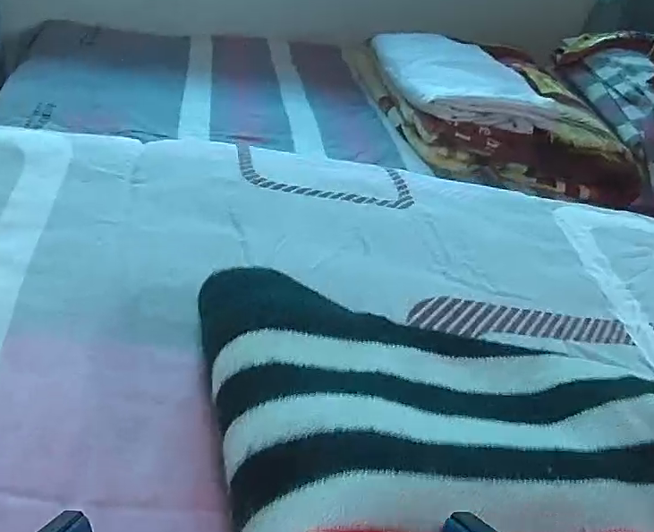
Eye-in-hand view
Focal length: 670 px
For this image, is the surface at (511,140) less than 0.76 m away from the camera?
Nope.
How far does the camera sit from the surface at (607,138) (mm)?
1296 mm.
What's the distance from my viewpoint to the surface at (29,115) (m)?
1.055 m.
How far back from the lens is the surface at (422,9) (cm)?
176.7 cm.
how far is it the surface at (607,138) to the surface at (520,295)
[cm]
111.9 cm.
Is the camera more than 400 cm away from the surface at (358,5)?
Nope.
